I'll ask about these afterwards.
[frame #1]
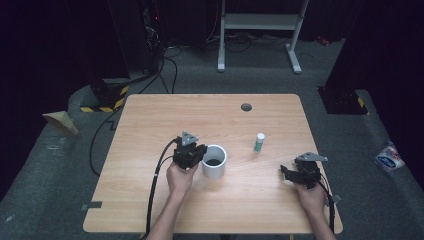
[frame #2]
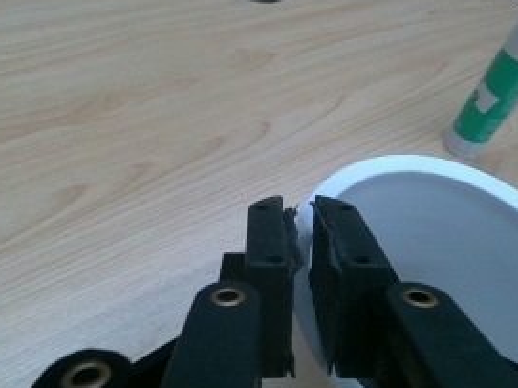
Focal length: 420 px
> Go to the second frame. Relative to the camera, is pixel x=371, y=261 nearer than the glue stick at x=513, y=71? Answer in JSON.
{"estimate": true}
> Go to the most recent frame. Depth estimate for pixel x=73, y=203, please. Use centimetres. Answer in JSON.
{"estimate_cm": 21.3}
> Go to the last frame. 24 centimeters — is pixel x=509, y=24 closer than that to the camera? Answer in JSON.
{"estimate": false}
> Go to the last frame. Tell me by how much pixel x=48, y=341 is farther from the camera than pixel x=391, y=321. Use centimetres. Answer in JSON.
{"estimate_cm": 10.4}
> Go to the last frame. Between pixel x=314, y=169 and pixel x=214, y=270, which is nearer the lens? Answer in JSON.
{"estimate": "pixel x=214, y=270"}
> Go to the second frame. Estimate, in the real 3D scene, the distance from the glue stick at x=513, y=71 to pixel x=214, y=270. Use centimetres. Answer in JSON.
{"estimate_cm": 18.9}
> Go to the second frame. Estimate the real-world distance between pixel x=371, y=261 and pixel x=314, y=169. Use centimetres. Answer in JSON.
{"estimate_cm": 17.6}
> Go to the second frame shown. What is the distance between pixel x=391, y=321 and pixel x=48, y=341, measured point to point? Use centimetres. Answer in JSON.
{"estimate_cm": 15.7}
